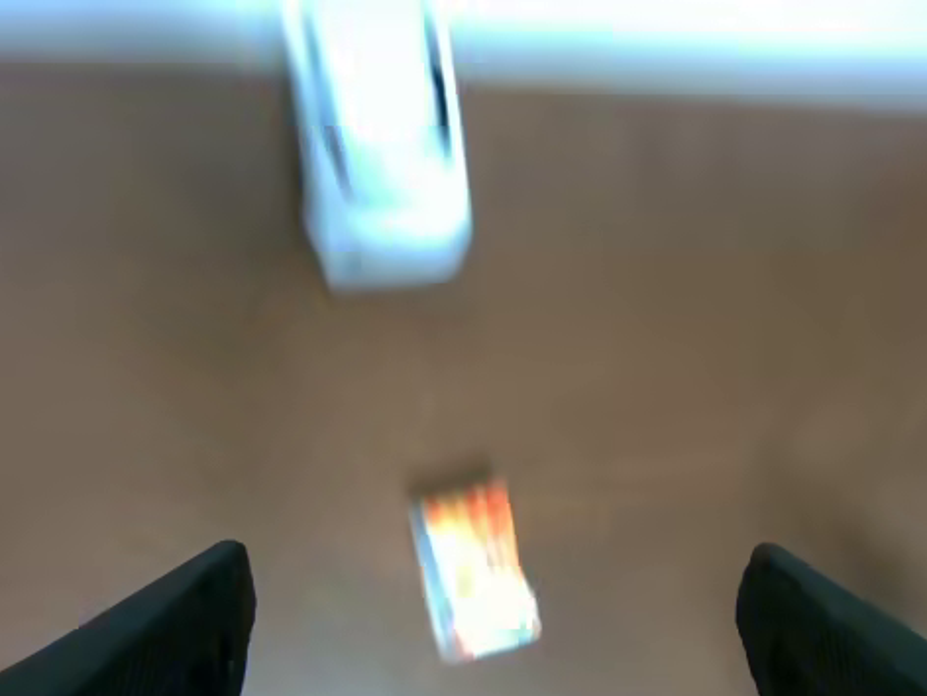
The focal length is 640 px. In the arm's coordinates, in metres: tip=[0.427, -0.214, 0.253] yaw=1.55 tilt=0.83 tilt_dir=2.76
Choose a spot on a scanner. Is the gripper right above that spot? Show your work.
Scanner: pixel (381, 168)
Going straight down, the gripper lands at: (306, 559)
Gap right in the picture ≈ 0.012 m
Gap up in the picture ≈ 0.193 m
Picture right, in the arm's axes = (cos(yaw), sin(yaw)) = (cos(1.55), sin(1.55)) = (0.021, 1.000)
Picture up, in the arm's axes = (-sin(yaw), cos(yaw)) = (-1.000, 0.021)
Move = gap right * picture right + gap up * picture up = 0.012 * (0.021, 1.000) + 0.193 * (-1.000, 0.021) = (-0.193, 0.016) m
Target = tip + move = (0.427, -0.214) + (-0.193, 0.016) = (0.234, -0.198) m
Length of the move = sqrt((-0.193)^2 + 0.016^2) = 0.194 m
Lined up (within 0.02 m)? 0.194 >= 0.02, so no
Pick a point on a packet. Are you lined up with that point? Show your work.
Packet: pixel (472, 571)
Going straight down, the gripper lands at: (306, 559)
Gap right in the picture ≈ 0.078 m
Gap up in the picture ≈ -0.004 m
Picture right, in the arm's axes = (cos(yaw), sin(yaw)) = (cos(1.55), sin(1.55)) = (0.021, 1.000)
Picture up, in the arm's axes = (-sin(yaw), cos(yaw)) = (-1.000, 0.021)
Move = gap right * picture right + gap up * picture up = 0.078 * (0.021, 1.000) + (-0.004) * (-1.000, 0.021) = (0.006, 0.078) m
Target = tip + move = (0.427, -0.214) + (0.006, 0.078) = (0.433, -0.136) m
Length of the move = sqrt(0.006^2 + 0.078^2) = 0.078 m
Lined up (within 0.02 m)? 0.078 >= 0.02, so no
